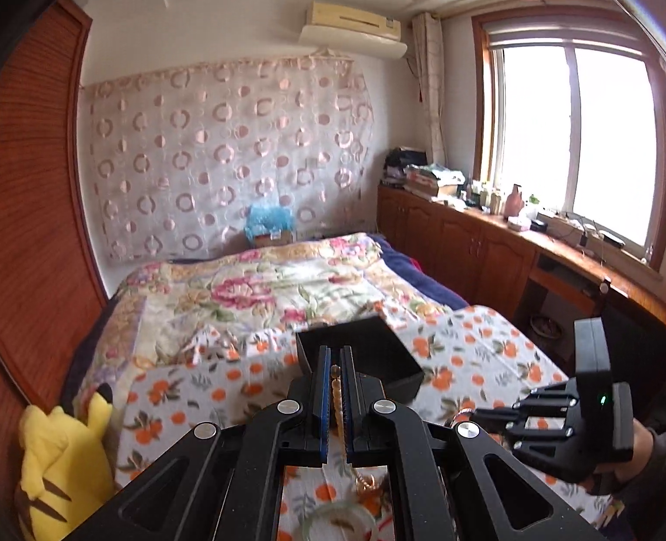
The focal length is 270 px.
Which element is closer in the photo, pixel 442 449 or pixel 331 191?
pixel 442 449

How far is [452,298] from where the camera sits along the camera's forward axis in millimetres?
1050

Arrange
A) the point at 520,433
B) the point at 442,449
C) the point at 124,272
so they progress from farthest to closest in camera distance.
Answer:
1. the point at 124,272
2. the point at 520,433
3. the point at 442,449

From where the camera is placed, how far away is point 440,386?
330mm

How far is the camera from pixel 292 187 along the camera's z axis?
2037 mm

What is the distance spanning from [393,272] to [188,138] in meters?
1.658

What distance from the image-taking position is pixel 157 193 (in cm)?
160.9

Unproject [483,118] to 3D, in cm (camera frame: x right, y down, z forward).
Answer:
(109.8, -114.4, 152.4)

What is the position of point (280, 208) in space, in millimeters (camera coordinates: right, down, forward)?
(-412, -490, 2044)

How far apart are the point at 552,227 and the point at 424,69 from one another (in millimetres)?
1567

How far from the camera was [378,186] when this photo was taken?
90.01 inches

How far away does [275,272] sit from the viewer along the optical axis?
1250 mm

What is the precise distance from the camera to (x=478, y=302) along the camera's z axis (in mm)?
1475

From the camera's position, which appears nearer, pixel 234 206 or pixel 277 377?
pixel 277 377

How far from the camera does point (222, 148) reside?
66.49 inches

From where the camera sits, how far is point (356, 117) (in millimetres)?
1938

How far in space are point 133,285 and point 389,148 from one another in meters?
2.170

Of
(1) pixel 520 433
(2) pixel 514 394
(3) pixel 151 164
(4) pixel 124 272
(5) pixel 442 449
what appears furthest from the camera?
(4) pixel 124 272

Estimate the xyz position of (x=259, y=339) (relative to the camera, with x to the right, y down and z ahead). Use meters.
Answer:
(-0.220, 0.206, 0.765)

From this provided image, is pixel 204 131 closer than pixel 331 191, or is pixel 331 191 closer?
pixel 204 131

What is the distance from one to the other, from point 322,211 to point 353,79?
1173 mm

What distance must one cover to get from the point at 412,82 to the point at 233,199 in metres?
1.903

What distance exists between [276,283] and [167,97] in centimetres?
161.4
